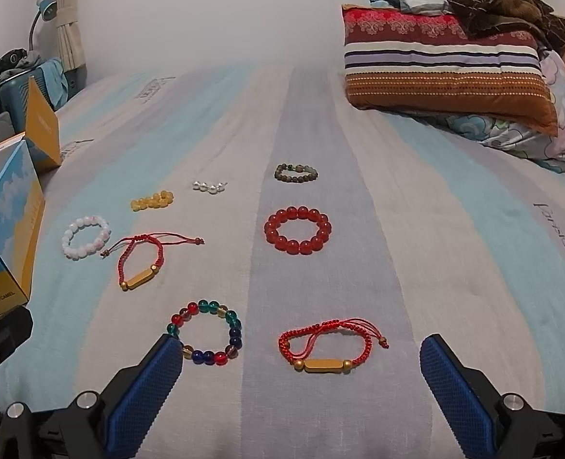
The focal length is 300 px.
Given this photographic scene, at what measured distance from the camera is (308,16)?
1031 millimetres

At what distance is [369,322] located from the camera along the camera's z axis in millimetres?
239

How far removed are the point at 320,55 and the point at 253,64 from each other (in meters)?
0.290

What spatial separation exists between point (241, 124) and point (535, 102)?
76.3cm

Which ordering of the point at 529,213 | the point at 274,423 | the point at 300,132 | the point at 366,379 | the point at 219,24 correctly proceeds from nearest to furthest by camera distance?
the point at 274,423, the point at 366,379, the point at 529,213, the point at 300,132, the point at 219,24

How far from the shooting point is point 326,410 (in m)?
0.180

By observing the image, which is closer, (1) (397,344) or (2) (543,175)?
(1) (397,344)

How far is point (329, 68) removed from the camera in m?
1.116

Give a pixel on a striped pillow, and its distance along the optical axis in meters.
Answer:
(446, 72), 0.659 meters

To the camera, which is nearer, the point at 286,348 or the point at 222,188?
the point at 286,348

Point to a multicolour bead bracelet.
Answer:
(209, 332)

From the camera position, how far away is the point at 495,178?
1.587ft

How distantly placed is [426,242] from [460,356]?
0.494ft

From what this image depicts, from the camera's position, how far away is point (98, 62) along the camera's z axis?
110.3cm

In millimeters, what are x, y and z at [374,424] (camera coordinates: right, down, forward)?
(63, 136, 169)

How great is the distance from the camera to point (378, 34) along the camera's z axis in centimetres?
75.1

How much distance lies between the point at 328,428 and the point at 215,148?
0.484m

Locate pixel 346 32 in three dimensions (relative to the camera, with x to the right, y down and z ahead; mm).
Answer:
(195, -661, 814)

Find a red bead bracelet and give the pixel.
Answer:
[298,231]

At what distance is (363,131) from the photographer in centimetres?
64.9
